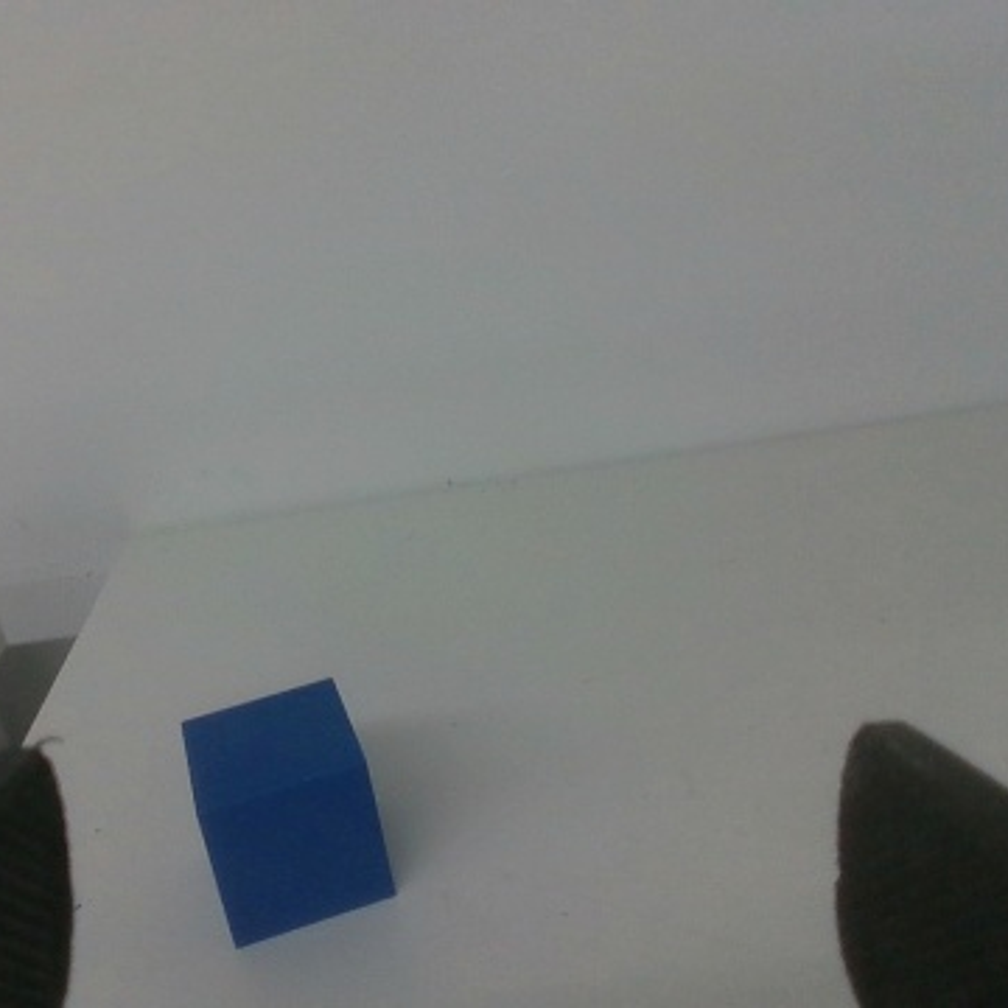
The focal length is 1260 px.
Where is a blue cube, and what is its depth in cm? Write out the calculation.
Pixel: (278, 768)
Edges: (254, 700), (319, 920)
Apparent span = √((319 - 254)² + (920 - 700)²) = 229 px
Actual span ≈ 6.9 cm
Depth = focal length × actual span / apparent span = 1260 × 6.9 / 229 = 38.0 cm
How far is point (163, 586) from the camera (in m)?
0.607
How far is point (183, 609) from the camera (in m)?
0.582
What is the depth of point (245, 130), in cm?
57.2
